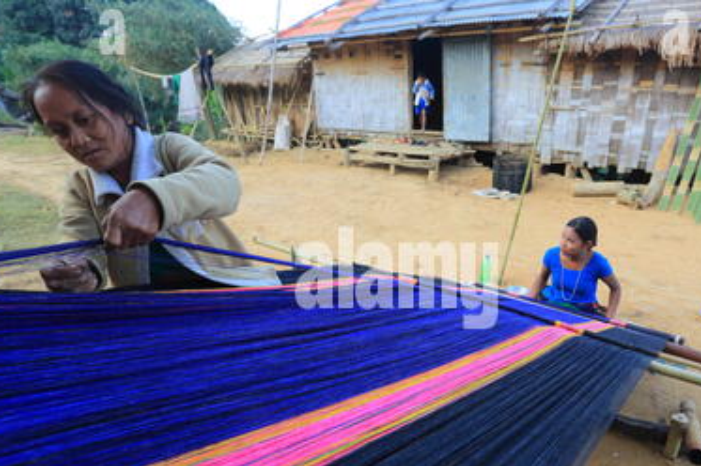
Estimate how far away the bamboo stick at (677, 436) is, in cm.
192.7
